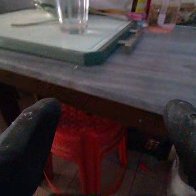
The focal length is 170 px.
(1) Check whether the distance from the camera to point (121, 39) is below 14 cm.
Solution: No.
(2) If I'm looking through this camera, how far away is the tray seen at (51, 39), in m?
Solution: The z-distance from the camera to the tray seen at (51, 39) is 0.301 m.
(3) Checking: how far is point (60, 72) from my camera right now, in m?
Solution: Point (60, 72) is at a depth of 0.247 m.
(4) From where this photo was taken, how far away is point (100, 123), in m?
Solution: Point (100, 123) sits 0.508 m from the camera.
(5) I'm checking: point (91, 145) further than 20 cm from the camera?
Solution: Yes.
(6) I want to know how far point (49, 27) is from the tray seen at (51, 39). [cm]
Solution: distance from point (49, 27) to the tray seen at (51, 39) is roughly 8.4 cm
